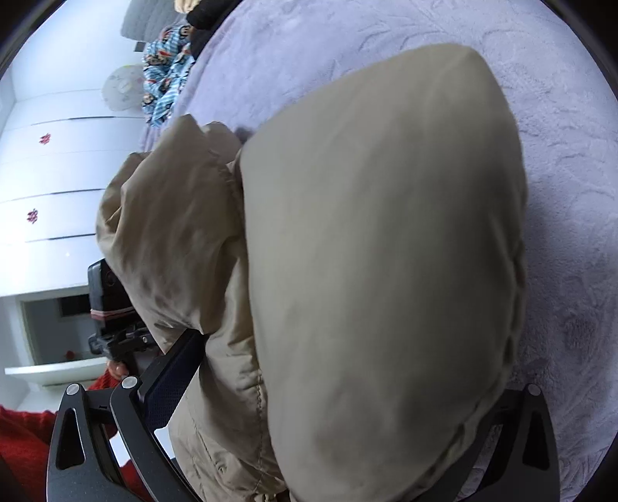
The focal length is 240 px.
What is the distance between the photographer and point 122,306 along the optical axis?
227 millimetres

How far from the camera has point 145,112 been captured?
60.2cm

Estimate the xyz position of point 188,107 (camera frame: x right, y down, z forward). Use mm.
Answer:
(-282, -384, 442)

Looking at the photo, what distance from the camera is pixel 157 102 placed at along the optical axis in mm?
587

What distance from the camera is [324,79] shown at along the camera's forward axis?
14.0 cm

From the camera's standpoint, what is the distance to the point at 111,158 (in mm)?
1413

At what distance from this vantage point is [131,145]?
153.8 centimetres

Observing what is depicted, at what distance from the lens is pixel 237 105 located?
250 millimetres

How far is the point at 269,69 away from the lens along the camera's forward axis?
0.20m

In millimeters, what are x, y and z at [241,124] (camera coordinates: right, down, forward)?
(-72, -165, 241)

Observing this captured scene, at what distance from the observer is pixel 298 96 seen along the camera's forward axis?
165 mm
